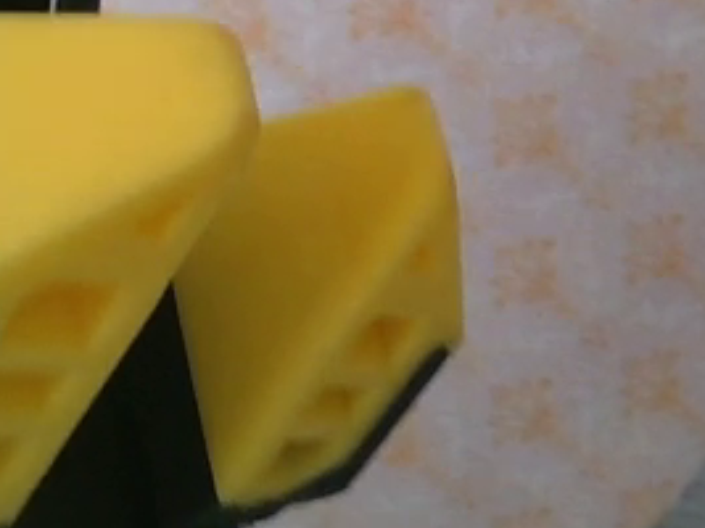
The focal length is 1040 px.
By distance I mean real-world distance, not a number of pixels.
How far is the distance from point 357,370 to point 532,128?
1.827 ft

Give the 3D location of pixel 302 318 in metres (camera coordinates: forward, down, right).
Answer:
(0.135, 0.007, -0.006)

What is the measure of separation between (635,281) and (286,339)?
597mm

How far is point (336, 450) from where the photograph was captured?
152 millimetres

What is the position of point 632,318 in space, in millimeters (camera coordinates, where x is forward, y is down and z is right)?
(702, 37, 193)

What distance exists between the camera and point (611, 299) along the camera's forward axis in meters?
0.70

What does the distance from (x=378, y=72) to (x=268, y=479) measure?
52.9 cm

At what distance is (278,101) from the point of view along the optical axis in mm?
649

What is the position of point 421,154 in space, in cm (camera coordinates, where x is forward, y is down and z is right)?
(12.4, -1.3, 0.8)

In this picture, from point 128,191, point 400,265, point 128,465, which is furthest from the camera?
point 128,465

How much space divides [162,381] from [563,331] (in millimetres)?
563

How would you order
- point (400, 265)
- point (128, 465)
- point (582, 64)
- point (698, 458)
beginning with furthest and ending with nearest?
point (698, 458) > point (582, 64) > point (128, 465) > point (400, 265)

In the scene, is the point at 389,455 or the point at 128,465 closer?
the point at 128,465

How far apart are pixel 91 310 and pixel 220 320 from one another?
0.04 meters

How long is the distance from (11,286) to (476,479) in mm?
631

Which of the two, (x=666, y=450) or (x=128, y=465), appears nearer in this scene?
(x=128, y=465)

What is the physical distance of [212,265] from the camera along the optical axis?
15.1cm

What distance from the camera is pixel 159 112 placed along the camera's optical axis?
9.9cm

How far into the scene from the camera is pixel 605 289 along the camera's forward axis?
69.6cm

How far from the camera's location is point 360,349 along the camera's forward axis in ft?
0.46

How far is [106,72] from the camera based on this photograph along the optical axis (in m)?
0.10

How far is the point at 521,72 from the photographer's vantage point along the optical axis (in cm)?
66.9
